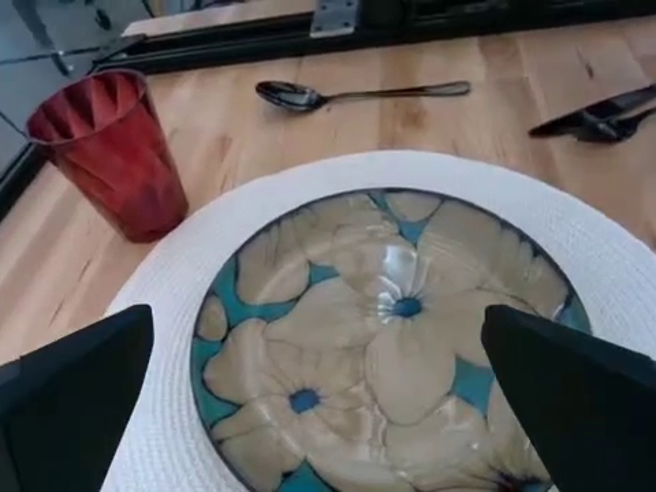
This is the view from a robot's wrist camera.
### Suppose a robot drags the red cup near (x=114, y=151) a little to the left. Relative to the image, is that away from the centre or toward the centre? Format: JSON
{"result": "away from the centre"}

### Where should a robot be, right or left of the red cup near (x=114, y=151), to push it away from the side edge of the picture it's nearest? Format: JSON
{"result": "left"}

